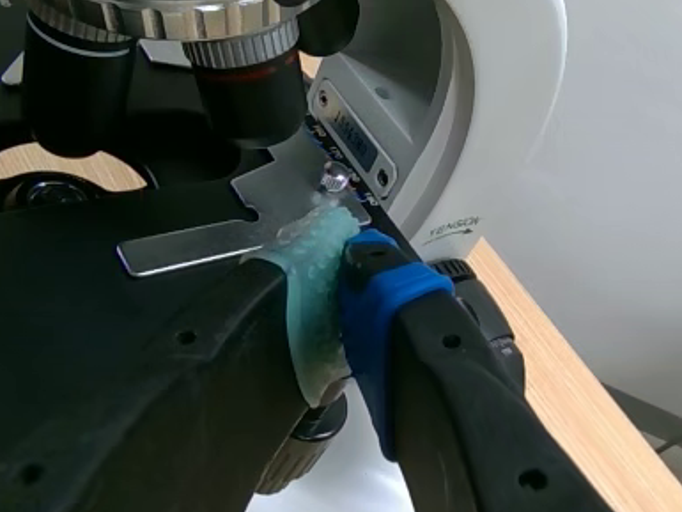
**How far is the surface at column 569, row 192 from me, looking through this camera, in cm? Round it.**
Approximately 120 centimetres.

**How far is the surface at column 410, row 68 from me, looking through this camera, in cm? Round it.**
Approximately 22 centimetres.

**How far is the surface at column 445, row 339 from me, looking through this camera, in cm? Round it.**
Approximately 9 centimetres.

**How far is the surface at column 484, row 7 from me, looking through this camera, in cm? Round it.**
Approximately 16 centimetres.

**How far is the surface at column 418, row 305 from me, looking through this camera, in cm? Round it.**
Approximately 10 centimetres.

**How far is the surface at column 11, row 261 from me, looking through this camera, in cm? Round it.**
Approximately 15 centimetres.

